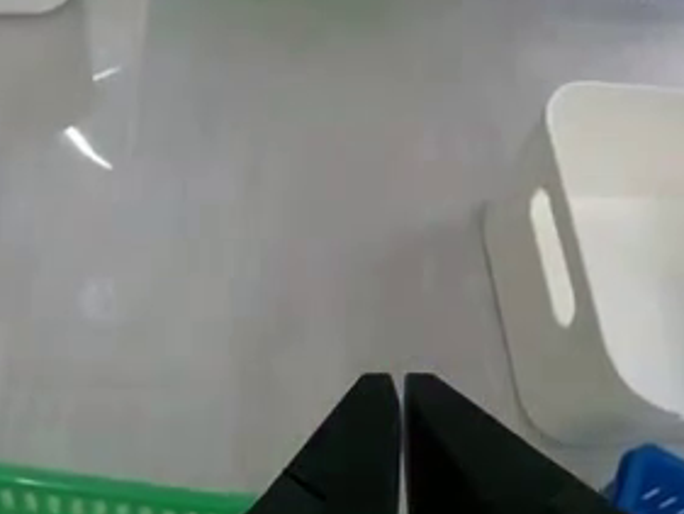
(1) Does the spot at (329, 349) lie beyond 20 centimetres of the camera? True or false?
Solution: true
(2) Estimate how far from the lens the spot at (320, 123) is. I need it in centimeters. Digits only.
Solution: 38
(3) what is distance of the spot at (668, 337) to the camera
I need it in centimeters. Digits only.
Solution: 38
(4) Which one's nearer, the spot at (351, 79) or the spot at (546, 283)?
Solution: spot at (546, 283)
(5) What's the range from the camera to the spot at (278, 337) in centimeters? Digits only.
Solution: 33
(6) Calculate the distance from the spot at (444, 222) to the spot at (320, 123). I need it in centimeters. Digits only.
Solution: 8
